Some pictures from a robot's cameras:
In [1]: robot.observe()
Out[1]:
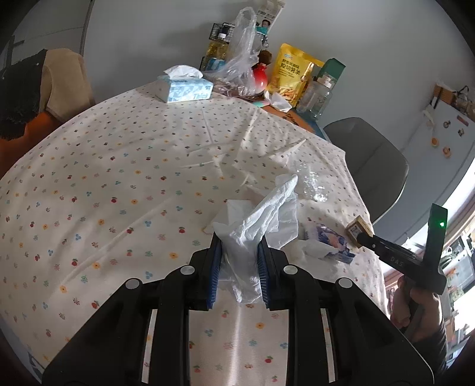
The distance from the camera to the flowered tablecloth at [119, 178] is 201 mm.
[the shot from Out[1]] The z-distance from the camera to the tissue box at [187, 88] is 399 mm.
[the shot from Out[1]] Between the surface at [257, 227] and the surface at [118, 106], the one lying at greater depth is the surface at [118, 106].
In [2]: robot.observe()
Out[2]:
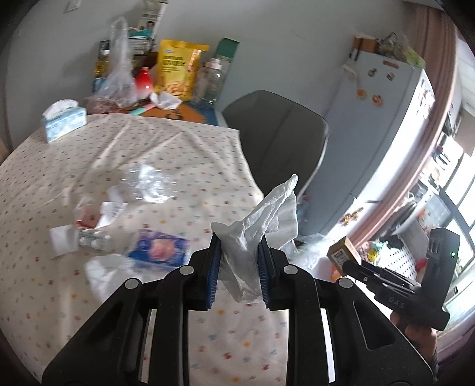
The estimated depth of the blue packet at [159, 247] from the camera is 197 mm.
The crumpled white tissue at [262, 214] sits 121 mm from the camera.
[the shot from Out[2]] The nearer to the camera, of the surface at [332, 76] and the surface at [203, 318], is the surface at [203, 318].
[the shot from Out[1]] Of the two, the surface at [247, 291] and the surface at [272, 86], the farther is the surface at [272, 86].
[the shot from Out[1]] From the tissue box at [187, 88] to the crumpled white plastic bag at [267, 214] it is 417 mm.
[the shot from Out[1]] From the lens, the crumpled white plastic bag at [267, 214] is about 122 mm away.
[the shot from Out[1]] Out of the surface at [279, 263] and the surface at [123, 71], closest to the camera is the surface at [279, 263].
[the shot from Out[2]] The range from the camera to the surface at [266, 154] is 773 mm.
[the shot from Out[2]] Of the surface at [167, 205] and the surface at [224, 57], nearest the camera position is the surface at [167, 205].
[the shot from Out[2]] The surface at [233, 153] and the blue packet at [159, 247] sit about 337 mm from each other.
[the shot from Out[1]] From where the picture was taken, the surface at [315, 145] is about 515 mm away.
